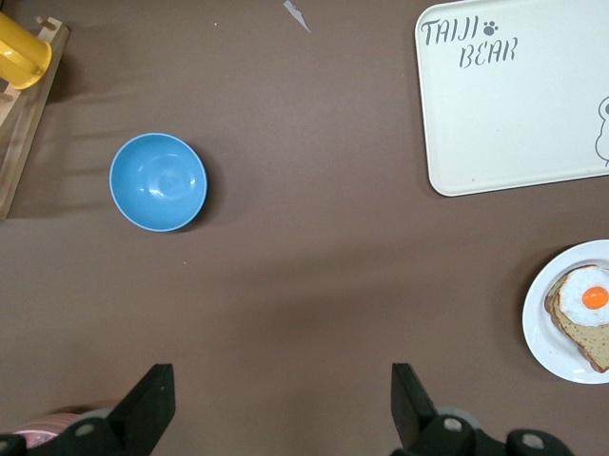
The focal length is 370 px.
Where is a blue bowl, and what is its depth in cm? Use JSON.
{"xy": [157, 175], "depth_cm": 54.9}
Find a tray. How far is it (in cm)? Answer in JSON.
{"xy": [515, 70], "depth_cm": 51.7}
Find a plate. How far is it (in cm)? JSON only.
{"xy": [559, 355], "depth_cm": 55.5}
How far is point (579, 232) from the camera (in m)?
0.548
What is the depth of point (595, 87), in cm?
51.7
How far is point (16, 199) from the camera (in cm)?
56.5
